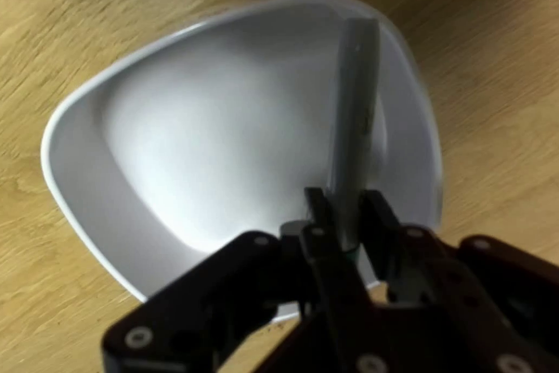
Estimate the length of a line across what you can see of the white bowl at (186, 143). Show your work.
Actual size ≈ 17.6 cm
Edge pixels: (49, 188), (426, 94)
Apparent size = sqrt((426 - 49)^2 + (188 - 94)^2) = 389 px
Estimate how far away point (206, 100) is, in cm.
23.3
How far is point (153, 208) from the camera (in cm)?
27.2
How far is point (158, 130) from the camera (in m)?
0.24
